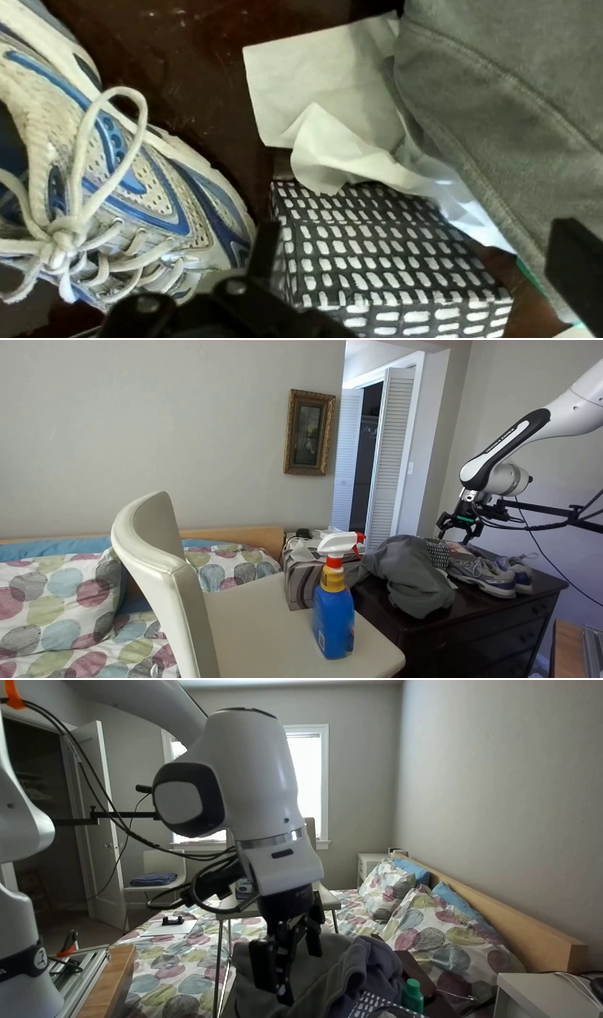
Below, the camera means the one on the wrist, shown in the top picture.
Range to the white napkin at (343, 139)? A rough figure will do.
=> 31 centimeters
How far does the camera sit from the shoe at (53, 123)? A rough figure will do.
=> 22 centimeters
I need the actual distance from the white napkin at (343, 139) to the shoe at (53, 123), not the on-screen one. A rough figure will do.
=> 16 centimeters
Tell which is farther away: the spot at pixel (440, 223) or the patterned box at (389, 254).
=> the spot at pixel (440, 223)
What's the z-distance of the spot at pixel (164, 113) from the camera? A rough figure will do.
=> 31 centimeters
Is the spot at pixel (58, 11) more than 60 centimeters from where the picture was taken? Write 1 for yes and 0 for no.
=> 0
